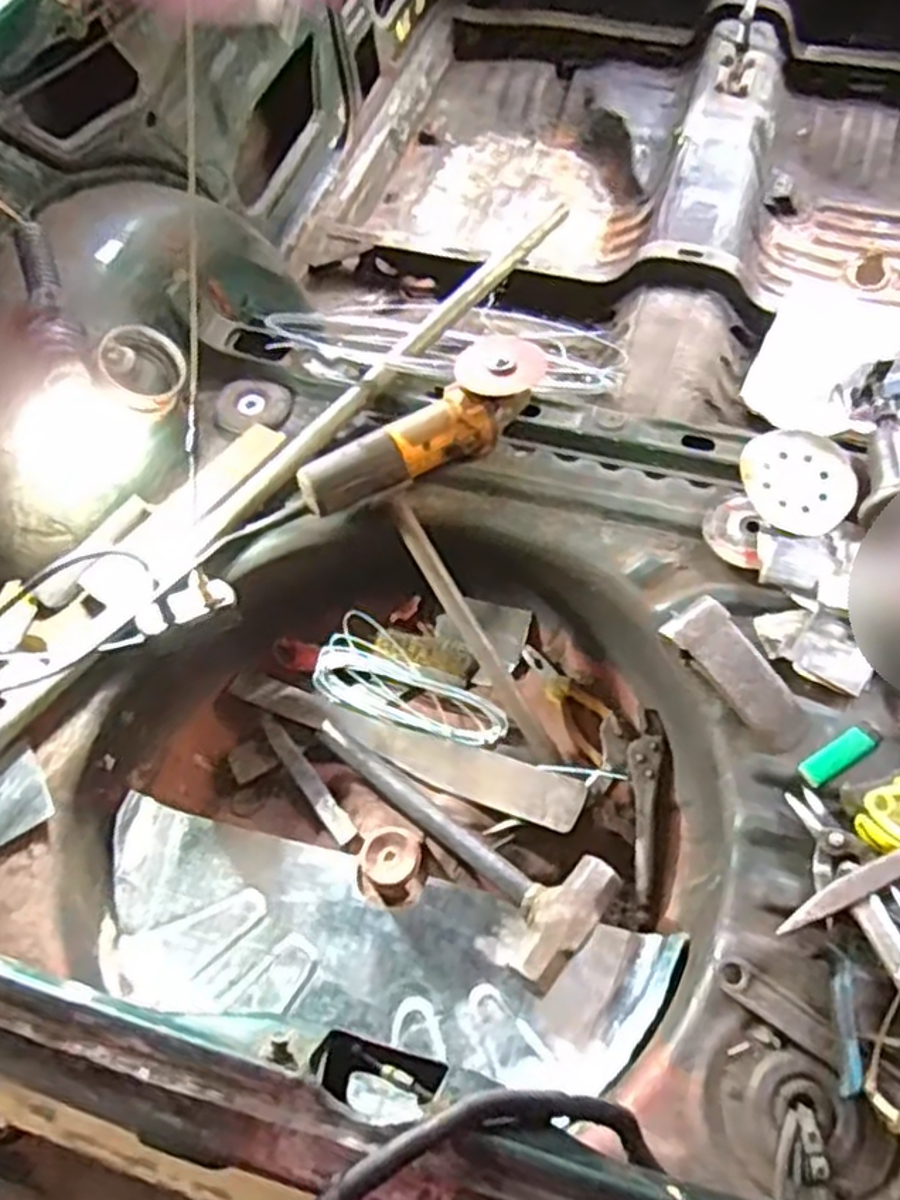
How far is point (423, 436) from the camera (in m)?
0.901
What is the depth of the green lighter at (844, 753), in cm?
78.7
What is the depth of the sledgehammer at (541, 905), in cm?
87.7
